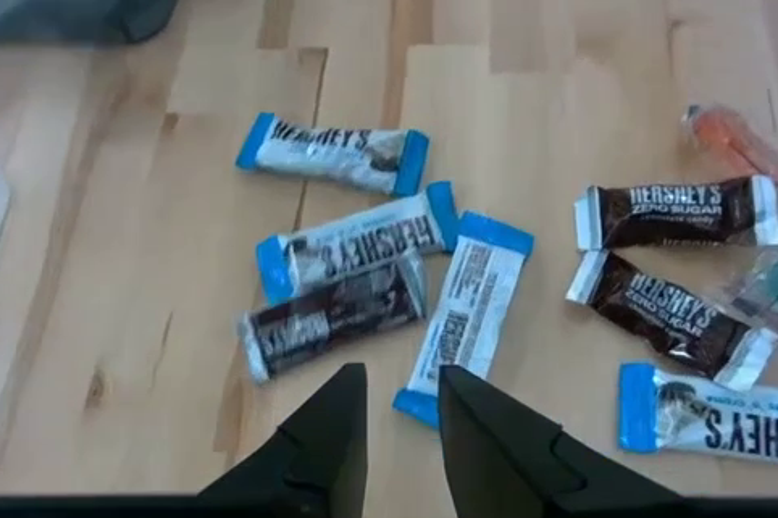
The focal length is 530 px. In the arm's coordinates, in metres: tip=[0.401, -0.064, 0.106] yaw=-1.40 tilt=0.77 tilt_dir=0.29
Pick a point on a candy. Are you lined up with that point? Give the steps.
Candy: at (331, 315)
Spot straight below the gripper: (415, 451)
Gap right in the picture: about -0.033 m
Gap up in the picture: about 0.055 m
Picture right, in the arm's axes = (cos(yaw), sin(yaw)) = (cos(-1.40), sin(-1.40)) = (0.170, -0.985)
Picture up, in the arm's axes = (-sin(yaw), cos(yaw)) = (0.985, 0.170)
Move = gap right * picture right + gap up * picture up = -0.033 * (0.170, -0.985) + 0.055 * (0.985, 0.170) = (0.049, 0.042) m
New position = tip + move = (0.401, -0.064) + (0.049, 0.042) = (0.450, -0.022) m
Distance to move = sqrt(0.049^2 + 0.042^2) = 0.065 m
Lined up (within 0.02 m)? 0.065 >= 0.02, so no
